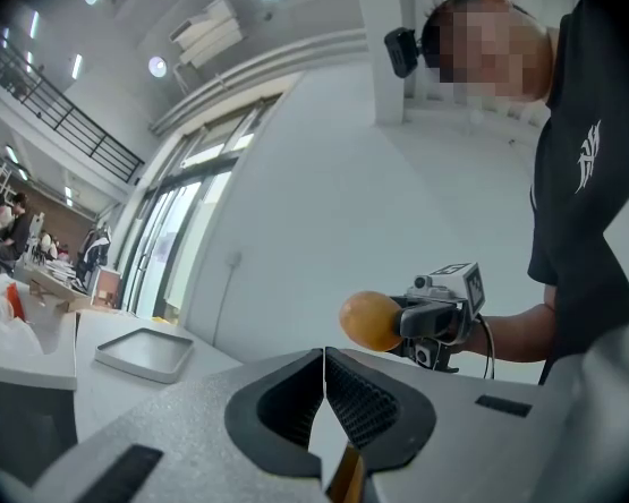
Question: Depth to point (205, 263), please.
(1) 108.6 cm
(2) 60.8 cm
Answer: 1

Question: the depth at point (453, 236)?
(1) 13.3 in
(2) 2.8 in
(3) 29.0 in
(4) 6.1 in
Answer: 3

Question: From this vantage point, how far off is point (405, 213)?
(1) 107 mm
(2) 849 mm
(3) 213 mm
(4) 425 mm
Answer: 2

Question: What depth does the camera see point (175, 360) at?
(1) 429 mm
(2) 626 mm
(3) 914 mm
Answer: 1

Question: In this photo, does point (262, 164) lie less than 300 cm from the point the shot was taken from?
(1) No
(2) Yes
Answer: 2

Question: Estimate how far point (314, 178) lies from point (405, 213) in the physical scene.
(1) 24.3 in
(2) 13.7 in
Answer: 1

